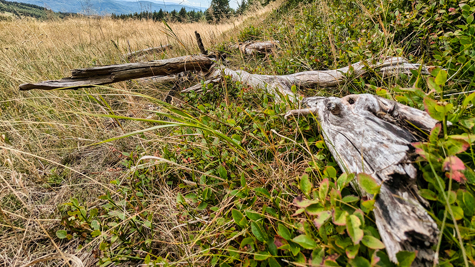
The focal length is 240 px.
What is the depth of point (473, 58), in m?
0.639
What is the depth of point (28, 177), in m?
0.828
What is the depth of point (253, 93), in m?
0.955
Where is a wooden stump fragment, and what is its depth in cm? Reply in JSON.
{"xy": [147, 51], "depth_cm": 180.4}
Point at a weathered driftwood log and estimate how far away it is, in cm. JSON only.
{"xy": [314, 76], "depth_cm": 93.2}
